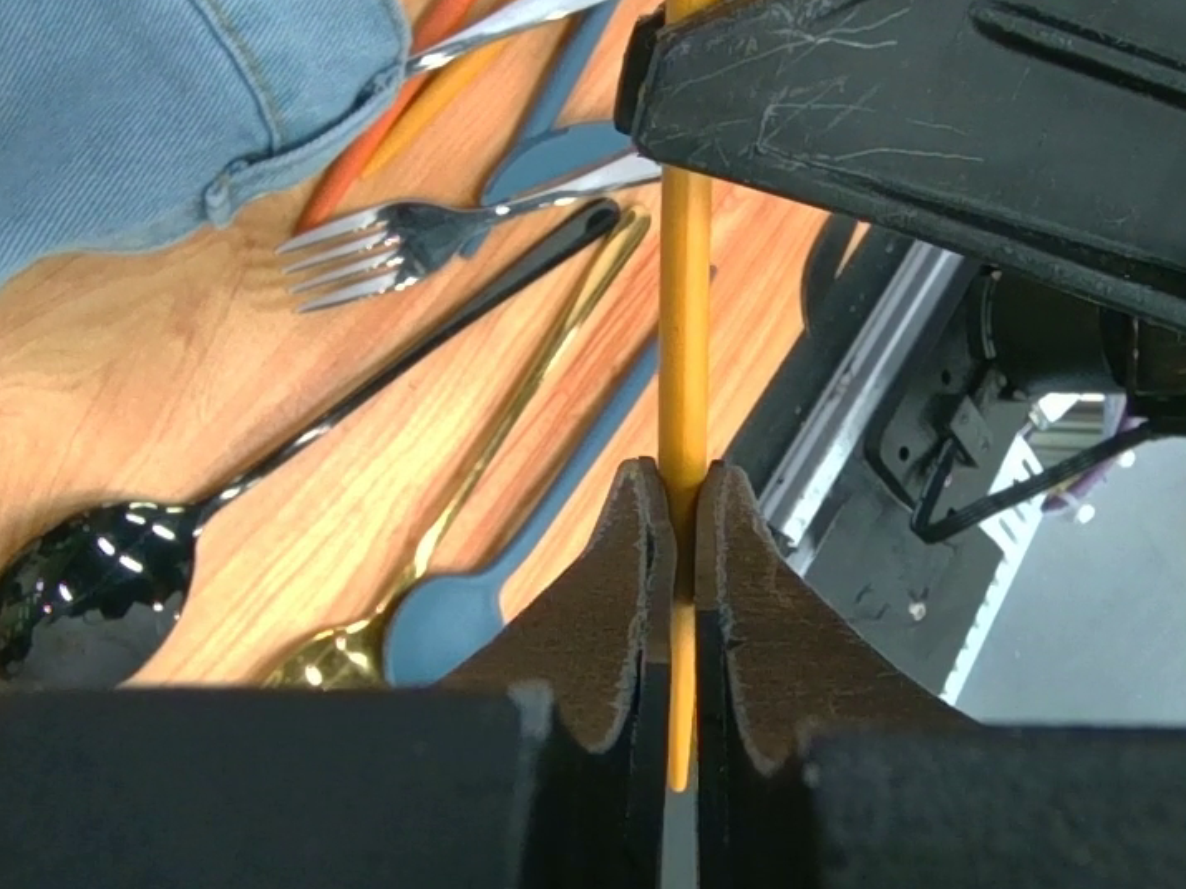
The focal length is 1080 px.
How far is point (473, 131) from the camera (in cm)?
31.8
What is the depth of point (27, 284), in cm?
24.5
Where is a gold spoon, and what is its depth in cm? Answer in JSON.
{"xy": [325, 659], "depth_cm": 28.2}
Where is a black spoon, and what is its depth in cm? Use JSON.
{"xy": [83, 601], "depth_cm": 23.1}
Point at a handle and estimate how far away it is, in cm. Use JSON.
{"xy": [591, 223], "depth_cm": 34.3}
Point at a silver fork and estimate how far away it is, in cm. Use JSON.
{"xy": [385, 244], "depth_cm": 29.7}
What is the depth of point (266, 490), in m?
0.279
